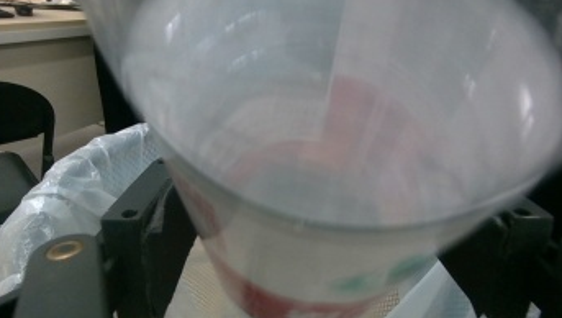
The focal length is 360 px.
Along the viewing direction, how far away is the crinkled liner at [58, 217]? Roughly is fine.
15 cm

Please give distance of the spot at pixel [107, 77] from the crinkled liner at [58, 217]. Roughly is fine.
136 cm

Is the spot at pixel [508, 264] at less than 10 cm from the camera? (yes/no)
yes

What's the front-to-back distance from the spot at pixel [5, 240] to the spot at pixel [140, 141], relative to the camera? Roughly is fine.
8 cm

Is the spot at pixel [146, 161] nearer the camera than the spot at pixel [107, 77] is? (yes/no)
yes

